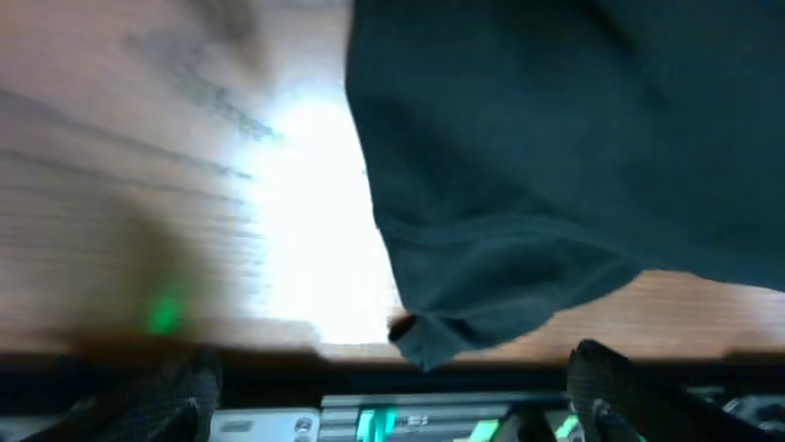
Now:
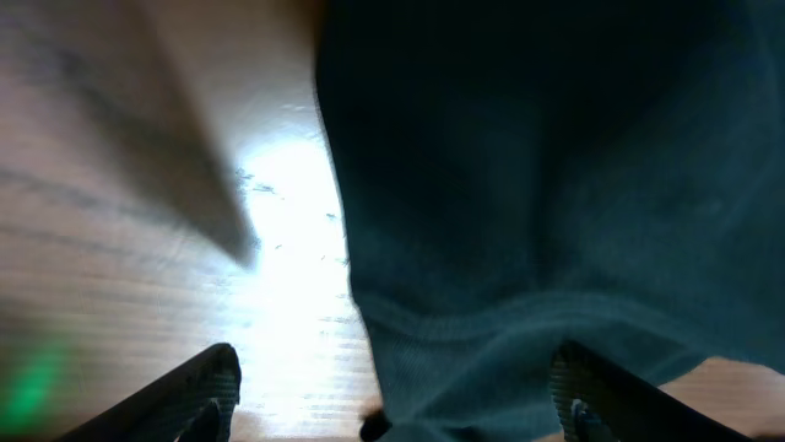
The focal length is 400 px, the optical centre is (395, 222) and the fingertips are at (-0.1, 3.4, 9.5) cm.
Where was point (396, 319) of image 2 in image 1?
[404, 233]
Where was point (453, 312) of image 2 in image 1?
[437, 223]
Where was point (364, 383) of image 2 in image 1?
[390, 298]
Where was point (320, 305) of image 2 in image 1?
[361, 239]
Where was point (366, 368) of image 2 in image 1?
[391, 286]
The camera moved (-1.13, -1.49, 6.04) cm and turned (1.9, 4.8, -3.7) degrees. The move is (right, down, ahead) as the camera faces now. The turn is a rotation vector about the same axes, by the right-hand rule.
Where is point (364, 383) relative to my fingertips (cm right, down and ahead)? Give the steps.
In image 1: (390, 298)
Lens distortion: small
Without the rotation = (390, 298) rotated by (-1.9, -4.8, 3.7) degrees = (351, 311)
Parallax in y = 311 − 383 = -72 px
Pixels from centre = 311 − 222 = 89 px
Depth = (focal length × move down − pixels from centre × move ahead) / parallax = (400 × (-1.49) − 89 × 6.04) / (-72) = (-596 − 537.56) / (-72) = -1133.56 / (-72) = 15.7 cm
Right of the camera = (x − centre x) × depth / focal length = (364 − 395) × 15.7 / 400 = -1.2 cm
Down from the camera = (y − centre y) × depth / focal length = (383 − 222) × 15.7 / 400 = 6.3 cm
Offset = (right, down, depth) − fingertips = (-1.2, 6.3, 15.7) − (-0.1, 3.4, 9.5) = (-1.1, 2.9, 6.2) cm
Between the fingers? no
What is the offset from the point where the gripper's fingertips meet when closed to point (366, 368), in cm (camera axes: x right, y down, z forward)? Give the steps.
In image 1: (391, 286)
Lens distortion: small
Without the rotation = (391, 286) rotated by (-1.9, -4.8, 3.7) degrees = (353, 299)
Parallax in y = 299 − 368 = -69 px
Pixels from centre = 299 − 222 = 77 px
Depth = (focal length × move down − pixels from centre × move ahead) / parallax = (400 × (-1.49) − 77 × 6.04) / (-69) = (-596 − 465.08) / (-69) = -1061.08 / (-69) = 15.4 cm
Right of the camera = (x − centre x) × depth / focal length = (366 − 395) × 15.4 / 400 = -1.1 cm
Down from the camera = (y − centre y) × depth / focal length = (368 − 222) × 15.4 / 400 = 5.6 cm
Offset = (right, down, depth) − fingertips = (-1.1, 5.6, 15.4) − (-0.1, 3.4, 9.5) = (-1.0, 2.2, 5.9) cm
Between the fingers? no
